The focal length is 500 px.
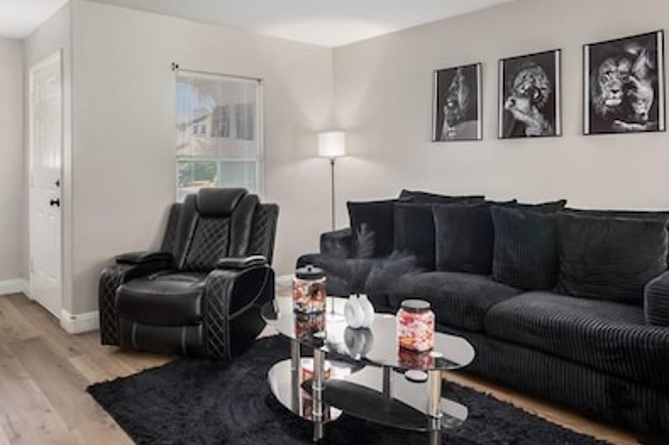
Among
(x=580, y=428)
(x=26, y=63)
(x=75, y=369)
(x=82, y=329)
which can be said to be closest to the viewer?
(x=580, y=428)

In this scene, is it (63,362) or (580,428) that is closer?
(580,428)

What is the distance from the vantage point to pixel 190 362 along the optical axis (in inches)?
124

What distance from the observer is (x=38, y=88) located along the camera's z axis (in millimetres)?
4234

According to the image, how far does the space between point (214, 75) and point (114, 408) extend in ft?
9.61

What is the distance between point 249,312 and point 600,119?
8.87 feet

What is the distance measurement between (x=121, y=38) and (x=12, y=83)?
1665 millimetres

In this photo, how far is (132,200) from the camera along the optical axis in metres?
3.95

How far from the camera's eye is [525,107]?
3895mm

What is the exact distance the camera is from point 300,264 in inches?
166

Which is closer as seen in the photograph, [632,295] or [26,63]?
[632,295]

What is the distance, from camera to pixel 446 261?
3559 mm

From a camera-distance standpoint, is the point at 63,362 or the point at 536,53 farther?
the point at 536,53

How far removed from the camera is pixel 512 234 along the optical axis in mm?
3244

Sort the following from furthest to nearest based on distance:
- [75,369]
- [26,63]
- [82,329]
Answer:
[26,63] → [82,329] → [75,369]

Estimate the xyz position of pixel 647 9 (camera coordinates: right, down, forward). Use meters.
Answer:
(2.00, -1.38, 3.28)

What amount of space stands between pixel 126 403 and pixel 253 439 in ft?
2.50

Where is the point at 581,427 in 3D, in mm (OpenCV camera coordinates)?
(1136, 936, 2548)

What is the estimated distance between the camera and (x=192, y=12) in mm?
3938

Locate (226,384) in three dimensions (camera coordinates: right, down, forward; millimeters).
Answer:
(-606, 882, 2835)

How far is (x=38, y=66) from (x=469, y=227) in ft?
12.7

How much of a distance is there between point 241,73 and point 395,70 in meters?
1.47

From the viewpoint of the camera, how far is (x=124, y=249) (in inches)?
155
